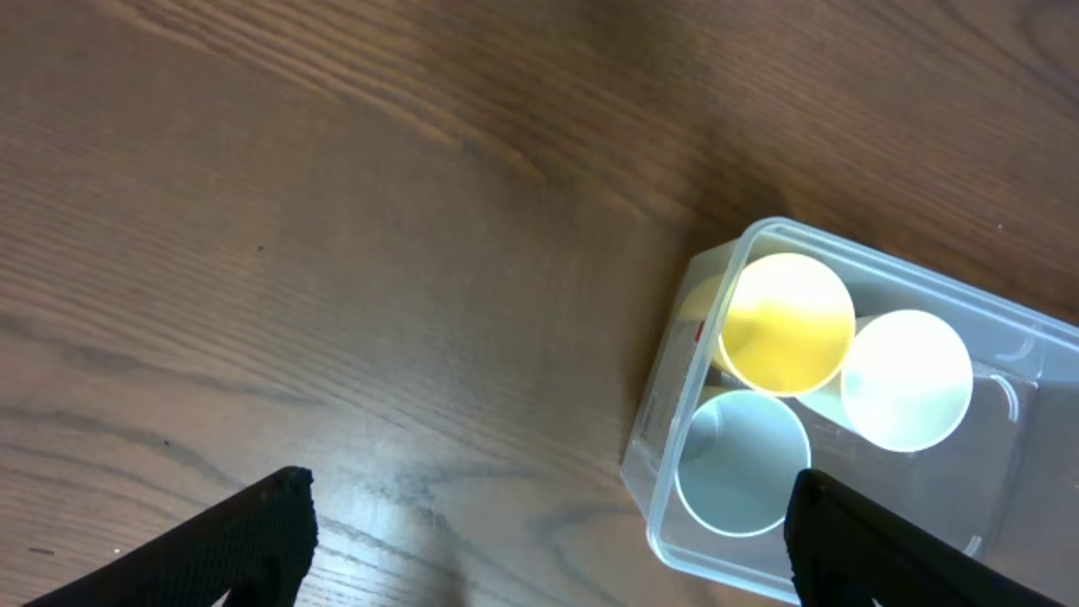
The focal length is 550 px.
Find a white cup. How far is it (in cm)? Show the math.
Pixel: (897, 397)
Edge pixels: (861, 434), (944, 324)
Apparent size = sqrt((944 - 861)^2 + (434 - 324)^2) = 138 px
Actual size ≈ 7.4 cm
Distance = focal length * actual size / apparent size = 550 * 7.4 / 138 = 29.5 cm
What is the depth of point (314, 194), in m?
0.34
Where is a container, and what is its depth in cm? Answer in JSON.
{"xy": [983, 489], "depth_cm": 40.4}
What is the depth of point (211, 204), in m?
0.33
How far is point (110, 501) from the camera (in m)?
0.33
